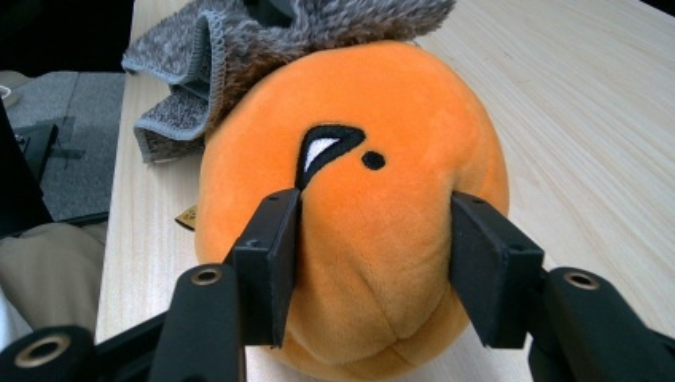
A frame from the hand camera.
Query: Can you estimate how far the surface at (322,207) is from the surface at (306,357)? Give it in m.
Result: 0.046 m.
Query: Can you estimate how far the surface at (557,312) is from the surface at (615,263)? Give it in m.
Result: 0.174 m.
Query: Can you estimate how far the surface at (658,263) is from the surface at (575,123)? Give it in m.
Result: 0.123 m.
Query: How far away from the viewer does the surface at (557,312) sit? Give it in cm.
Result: 6.0 cm.
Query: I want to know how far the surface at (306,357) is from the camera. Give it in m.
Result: 0.101 m.
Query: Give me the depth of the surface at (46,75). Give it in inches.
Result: 55.8 in.
